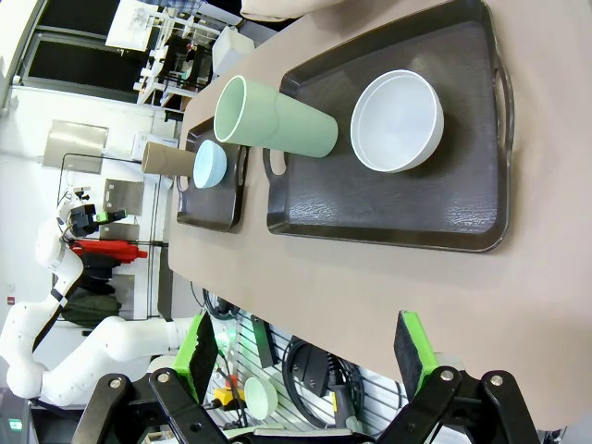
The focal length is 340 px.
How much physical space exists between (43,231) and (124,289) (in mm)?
3635

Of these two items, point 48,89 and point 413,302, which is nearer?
point 413,302

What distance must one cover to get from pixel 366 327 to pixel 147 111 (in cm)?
449.6

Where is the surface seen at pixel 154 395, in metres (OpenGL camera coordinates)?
(-0.050, -0.058, -0.099)

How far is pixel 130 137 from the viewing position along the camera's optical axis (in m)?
3.886

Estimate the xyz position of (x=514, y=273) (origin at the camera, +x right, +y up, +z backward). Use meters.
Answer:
(0.202, -0.042, -0.270)

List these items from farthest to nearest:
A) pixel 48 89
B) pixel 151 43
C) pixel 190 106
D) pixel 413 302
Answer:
pixel 48 89 > pixel 151 43 > pixel 190 106 > pixel 413 302

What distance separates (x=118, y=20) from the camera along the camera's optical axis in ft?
7.866

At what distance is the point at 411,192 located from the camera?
1.212 ft

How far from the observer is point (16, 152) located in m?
3.008

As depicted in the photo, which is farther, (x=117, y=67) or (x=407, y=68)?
(x=117, y=67)

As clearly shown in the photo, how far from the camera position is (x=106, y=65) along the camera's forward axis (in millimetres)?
3618

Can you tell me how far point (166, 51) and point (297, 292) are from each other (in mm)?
2968

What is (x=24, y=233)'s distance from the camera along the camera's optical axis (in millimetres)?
3164

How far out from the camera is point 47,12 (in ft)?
9.550

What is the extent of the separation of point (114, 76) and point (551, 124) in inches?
188.96

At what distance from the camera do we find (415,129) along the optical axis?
1.173 ft

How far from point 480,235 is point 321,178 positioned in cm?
25.9

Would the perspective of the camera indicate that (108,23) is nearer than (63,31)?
No

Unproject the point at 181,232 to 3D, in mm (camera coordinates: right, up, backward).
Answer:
(-370, -12, -1007)

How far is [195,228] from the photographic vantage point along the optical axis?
90.7cm

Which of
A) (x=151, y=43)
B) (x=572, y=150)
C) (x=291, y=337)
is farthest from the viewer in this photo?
(x=151, y=43)

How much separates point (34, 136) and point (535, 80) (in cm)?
467.3
